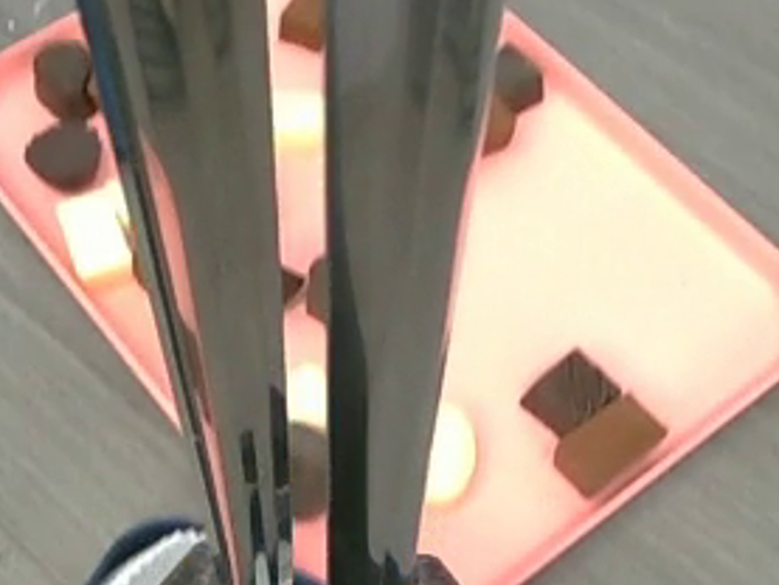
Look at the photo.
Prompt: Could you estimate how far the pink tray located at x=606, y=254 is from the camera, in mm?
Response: 427 mm.

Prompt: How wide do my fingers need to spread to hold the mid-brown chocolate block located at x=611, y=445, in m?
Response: 0.023 m.

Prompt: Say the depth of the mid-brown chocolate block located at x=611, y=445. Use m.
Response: 0.378 m.

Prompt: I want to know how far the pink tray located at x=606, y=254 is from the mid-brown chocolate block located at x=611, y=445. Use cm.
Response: 8.9 cm.

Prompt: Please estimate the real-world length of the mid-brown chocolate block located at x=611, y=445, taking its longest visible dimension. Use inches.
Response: 1.5 in.

